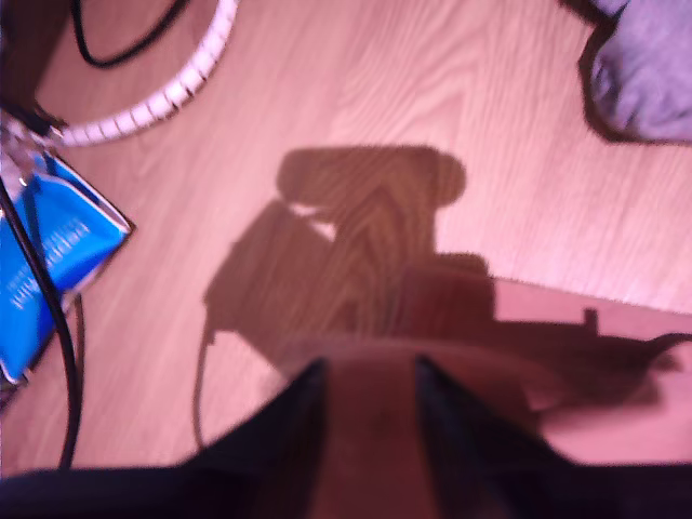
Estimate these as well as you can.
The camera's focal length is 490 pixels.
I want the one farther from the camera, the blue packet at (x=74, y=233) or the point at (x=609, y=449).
The blue packet at (x=74, y=233)
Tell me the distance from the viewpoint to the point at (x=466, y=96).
0.246 meters
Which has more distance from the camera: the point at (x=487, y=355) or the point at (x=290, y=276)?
The point at (x=290, y=276)
